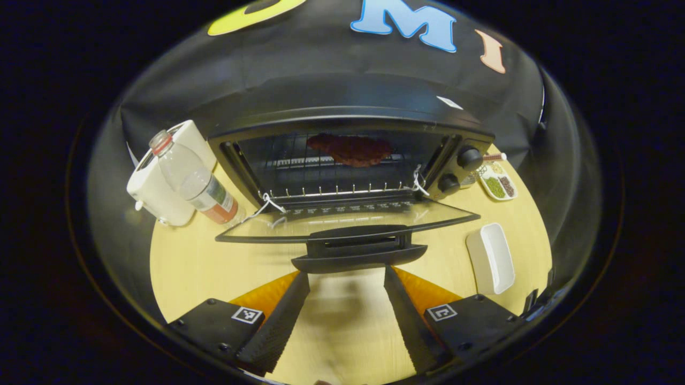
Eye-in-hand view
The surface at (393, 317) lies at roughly 7.3 inches from the camera.
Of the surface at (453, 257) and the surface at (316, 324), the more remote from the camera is the surface at (453, 257).
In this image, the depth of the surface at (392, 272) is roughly 5.1 inches.
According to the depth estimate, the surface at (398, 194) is 10.9 inches from the camera.
